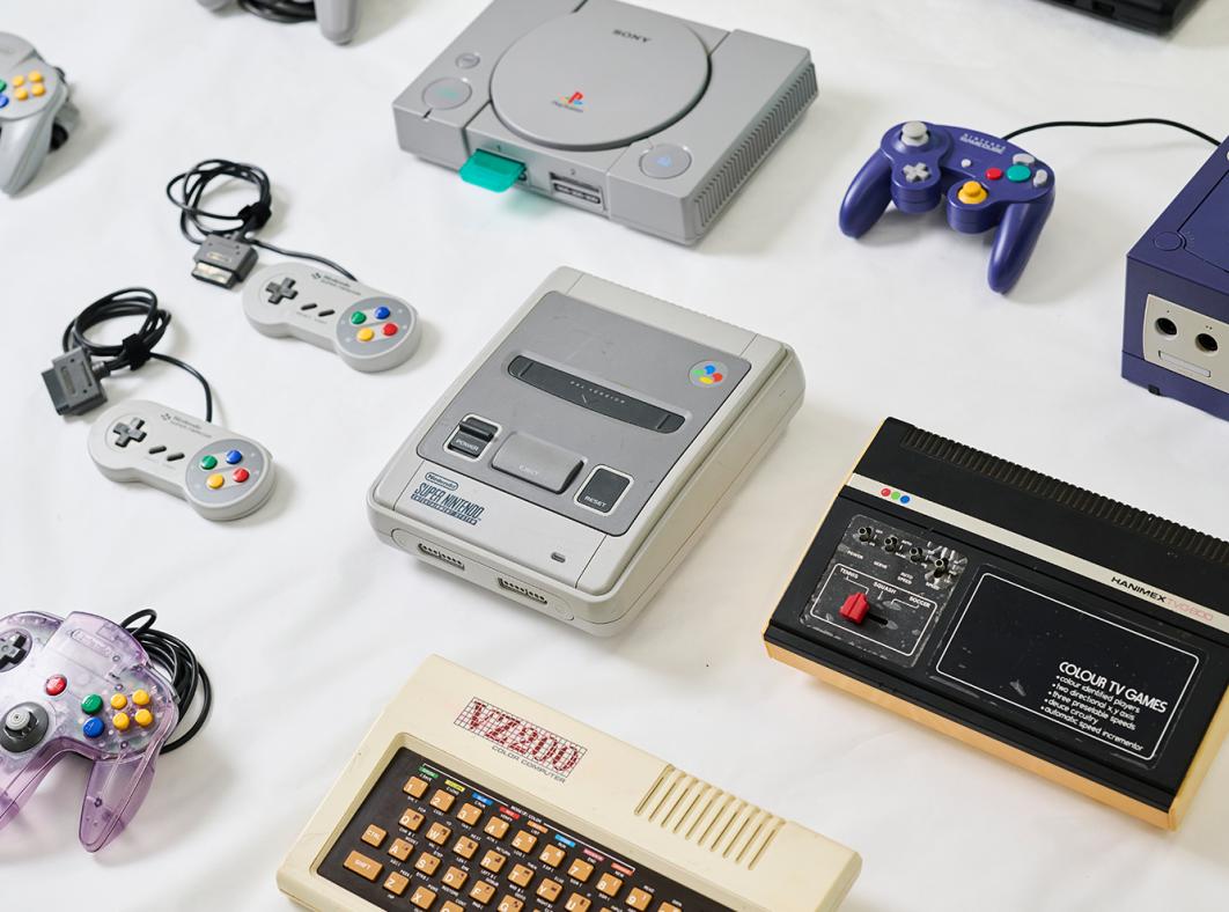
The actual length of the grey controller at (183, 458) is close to 0.14 meters.
